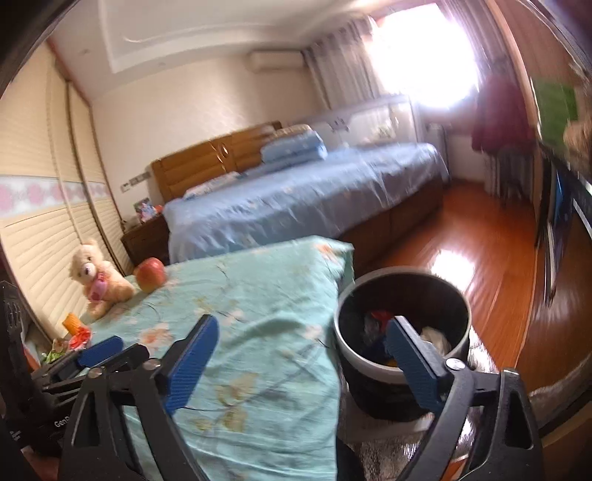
Of the two, the surface at (380, 426) and the surface at (458, 197), which one is farther back?

surface at (458, 197)

Of the surface at (188, 98) and the surface at (328, 315), which sits deeper in the scene?

surface at (188, 98)

Is the surface at (233, 97) out past 6m from the camera? (yes/no)

No.

What is the distance between the camera and the surface at (121, 310) in meters?

0.46

Depth reading at the surface at (117, 182) in meters?

1.87

dist the surface at (458, 197) to the surface at (188, 98) in meters?

3.19

I want to know how far the surface at (233, 97) is from the surface at (380, 426). Use meters.

3.29

